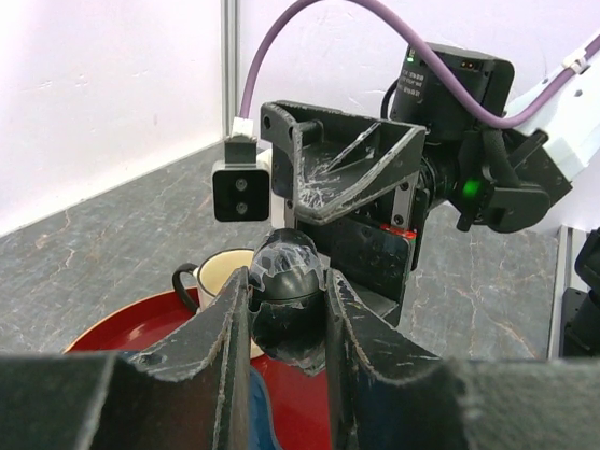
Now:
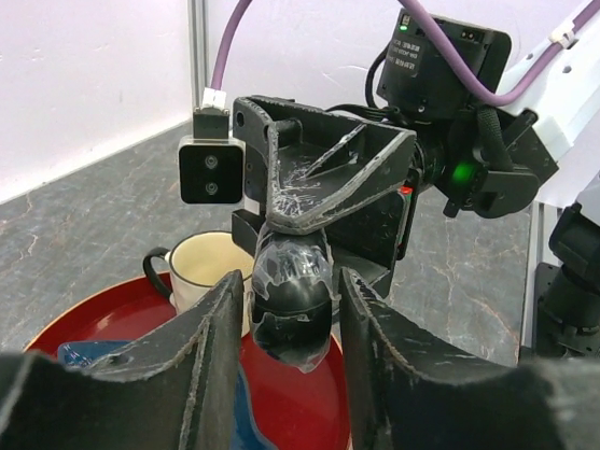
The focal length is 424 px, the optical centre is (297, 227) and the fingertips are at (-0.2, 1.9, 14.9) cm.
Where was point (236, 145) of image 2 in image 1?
[263, 169]
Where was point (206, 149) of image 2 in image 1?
[236, 173]
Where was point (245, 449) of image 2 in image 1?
out of view
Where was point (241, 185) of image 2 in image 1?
[268, 204]
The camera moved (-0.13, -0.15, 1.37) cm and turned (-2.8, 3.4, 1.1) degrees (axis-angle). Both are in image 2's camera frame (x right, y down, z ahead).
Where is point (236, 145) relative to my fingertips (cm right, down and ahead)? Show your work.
Same point in image 1: (263, 169)
Lens distortion: small
Without the rotation = (263, 169) rotated by (2.8, -3.4, -1.1) degrees = (236, 148)
Parallax in y = 148 - 145 = 3 px, too small to triangulate
Estimated depth ~ 26.6 cm
Right of the camera = (x - centre x) * depth / focal length = (236 - 297) * 26.6 / 424 = -3.8 cm
Down from the camera = (y - centre y) * depth / focal length = (145 - 227) * 26.6 / 424 = -5.1 cm
Offset = (right, down, depth) - fingertips = (-3.8, -5.1, 26.6) - (-0.2, 1.9, 14.9) = (-3.6, -7.0, 11.7) cm
Would the fingertips close on that exact spot? no
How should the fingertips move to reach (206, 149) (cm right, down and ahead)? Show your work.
Same point in image 1: (236, 173)
Lens distortion: small
Without the rotation = (236, 173) rotated by (2.8, -3.4, -1.1) degrees = (208, 153)
Parallax in y = 153 - 149 = 4 px, too small to triangulate
Estimated depth ~ 26.3 cm
Right of the camera = (x - centre x) * depth / focal length = (206 - 297) * 26.3 / 424 = -5.6 cm
Down from the camera = (y - centre y) * depth / focal length = (149 - 227) * 26.3 / 424 = -4.8 cm
Offset = (right, down, depth) - fingertips = (-5.6, -4.8, 26.3) - (-0.2, 1.9, 14.9) = (-5.4, -6.7, 11.4) cm
Would the fingertips close on that exact spot? no
